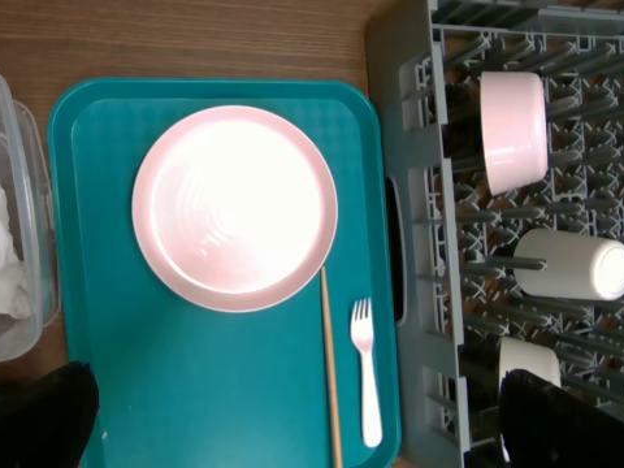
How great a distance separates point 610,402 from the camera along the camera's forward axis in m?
0.526

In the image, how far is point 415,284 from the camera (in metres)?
0.408

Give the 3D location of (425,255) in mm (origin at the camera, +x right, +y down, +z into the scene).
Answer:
(105, 20, 396)

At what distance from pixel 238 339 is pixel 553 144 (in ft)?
1.407

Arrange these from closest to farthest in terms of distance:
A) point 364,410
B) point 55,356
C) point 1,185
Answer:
1. point 1,185
2. point 55,356
3. point 364,410

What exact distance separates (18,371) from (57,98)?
0.759 ft

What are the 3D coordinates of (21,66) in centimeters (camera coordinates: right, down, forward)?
(-24.2, -13.9, 34.1)

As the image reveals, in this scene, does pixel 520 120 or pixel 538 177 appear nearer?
pixel 520 120

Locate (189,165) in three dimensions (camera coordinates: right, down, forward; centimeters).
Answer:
(-11.1, -6.2, 37.9)

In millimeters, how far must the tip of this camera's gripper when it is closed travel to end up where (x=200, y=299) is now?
298

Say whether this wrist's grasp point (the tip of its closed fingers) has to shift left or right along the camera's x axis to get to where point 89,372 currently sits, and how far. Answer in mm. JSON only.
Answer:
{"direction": "left", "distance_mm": 45}

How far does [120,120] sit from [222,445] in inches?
12.33

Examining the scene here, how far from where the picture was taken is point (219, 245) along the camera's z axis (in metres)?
0.390

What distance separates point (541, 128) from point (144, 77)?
0.347 metres

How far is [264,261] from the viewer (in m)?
0.403

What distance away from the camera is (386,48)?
410 mm

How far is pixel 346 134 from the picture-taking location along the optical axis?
0.434m

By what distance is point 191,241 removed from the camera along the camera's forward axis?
38.1 cm

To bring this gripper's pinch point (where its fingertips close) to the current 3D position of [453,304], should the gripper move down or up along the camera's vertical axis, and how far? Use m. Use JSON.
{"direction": "down", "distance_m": 0.026}

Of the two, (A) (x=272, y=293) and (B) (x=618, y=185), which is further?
(B) (x=618, y=185)

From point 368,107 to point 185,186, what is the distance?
0.645 ft

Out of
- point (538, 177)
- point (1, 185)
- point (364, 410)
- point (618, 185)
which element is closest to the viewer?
point (1, 185)

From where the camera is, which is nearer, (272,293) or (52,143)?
(52,143)

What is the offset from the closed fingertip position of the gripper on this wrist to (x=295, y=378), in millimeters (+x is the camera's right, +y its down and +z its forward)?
(-12, 110, 323)

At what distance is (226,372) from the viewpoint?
1.297 feet

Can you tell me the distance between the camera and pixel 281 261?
0.408 meters

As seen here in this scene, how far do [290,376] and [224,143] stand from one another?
23.3cm
